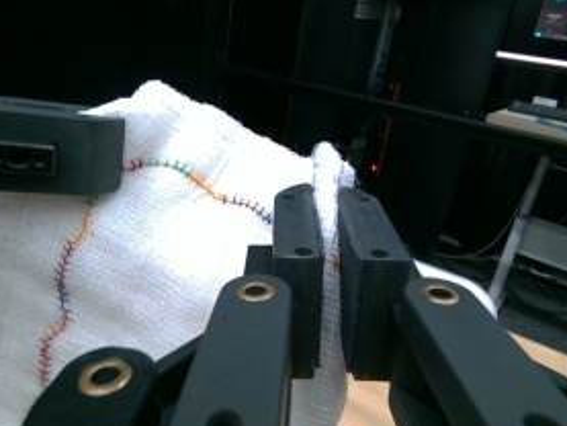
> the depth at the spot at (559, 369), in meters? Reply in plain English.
It's 0.5 m away.
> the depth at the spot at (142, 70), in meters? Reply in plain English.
It's 1.4 m away.
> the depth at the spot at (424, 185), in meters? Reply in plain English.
It's 1.8 m away.
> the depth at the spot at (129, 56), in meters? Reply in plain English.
It's 1.3 m away.
